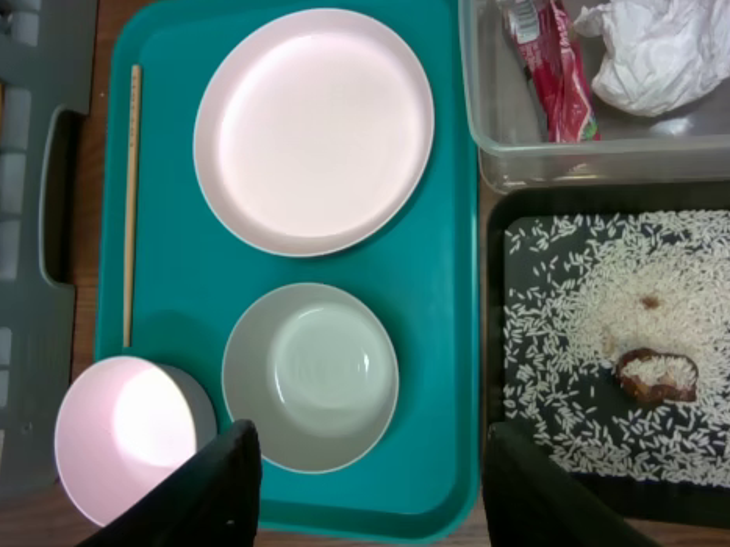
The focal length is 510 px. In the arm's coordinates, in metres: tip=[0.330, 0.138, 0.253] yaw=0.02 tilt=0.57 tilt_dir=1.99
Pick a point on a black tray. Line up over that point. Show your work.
Black tray: pixel (494, 297)
Spot straight below the gripper: (462, 351)
Offset right in the picture ≈ 0.023 m
Offset up in the picture ≈ 0.036 m
Picture right, in the arm's axes = (cos(yaw), sin(yaw)) = (cos(0.02), sin(0.02)) = (1.000, 0.020)
Picture up, in the arm's axes = (-sin(yaw), cos(yaw)) = (-0.020, 1.000)
Move = offset right × picture right + offset up × picture up = 0.023 × (1.000, 0.020) + 0.036 × (-0.020, 1.000) = (0.022, 0.036) m
New position = tip + move = (0.330, 0.138) + (0.022, 0.036) = (0.352, 0.174) m
Distance to move = √(0.022² + 0.036²) = 0.042 m
Already lined up (within 0.02 m)? 0.042 ≥ 0.02, so no
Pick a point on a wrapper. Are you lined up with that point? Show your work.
Wrapper: pixel (547, 71)
Spot straight below the gripper: (462, 351)
Offset right in the picture ≈ 0.059 m
Offset up in the picture ≈ 0.184 m
Picture right, in the arm's axes = (cos(yaw), sin(yaw)) = (cos(0.02), sin(0.02)) = (1.000, 0.020)
Picture up, in the arm's axes = (-sin(yaw), cos(yaw)) = (-0.020, 1.000)
Move = offset right × picture right + offset up × picture up = 0.059 × (1.000, 0.020) + 0.184 × (-0.020, 1.000) = (0.055, 0.185) m
New position = tip + move = (0.330, 0.138) + (0.055, 0.185) = (0.385, 0.323) m
Distance to move = √(0.055² + 0.185²) = 0.193 m
Lined up (within 0.02 m)? 0.193 ≥ 0.02, so no
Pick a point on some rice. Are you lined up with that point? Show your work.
Rice: pixel (719, 282)
Spot straight below the gripper: (462, 351)
Offset right in the picture ≈ 0.156 m
Offset up in the picture ≈ 0.045 m
Picture right, in the arm's axes = (cos(yaw), sin(yaw)) = (cos(0.02), sin(0.02)) = (1.000, 0.020)
Picture up, in the arm's axes = (-sin(yaw), cos(yaw)) = (-0.020, 1.000)
Move = offset right × picture right + offset up × picture up = 0.156 × (1.000, 0.020) + 0.045 × (-0.020, 1.000) = (0.155, 0.048) m
New position = tip + move = (0.330, 0.138) + (0.155, 0.048) = (0.485, 0.186) m
Distance to move = √(0.155² + 0.048²) = 0.162 m
Lined up (within 0.02 m)? 0.162 ≥ 0.02, so no
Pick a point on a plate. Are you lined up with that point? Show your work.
Plate: pixel (314, 128)
Spot straight below the gripper: (462, 351)
Offset right in the picture ≈ -0.109 m
Offset up in the picture ≈ 0.163 m
Picture right, in the arm's axes = (cos(yaw), sin(yaw)) = (cos(0.02), sin(0.02)) = (1.000, 0.020)
Picture up, in the arm's axes = (-sin(yaw), cos(yaw)) = (-0.020, 1.000)
Move = offset right × picture right + offset up × picture up = -0.109 × (1.000, 0.020) + 0.163 × (-0.020, 1.000) = (-0.112, 0.161) m
New position = tip + move = (0.330, 0.138) + (-0.112, 0.161) = (0.218, 0.299) m
Distance to move = √((-0.112)² + 0.161²) = 0.196 m
Lined up (within 0.02 m)? 0.196 ≥ 0.02, so no
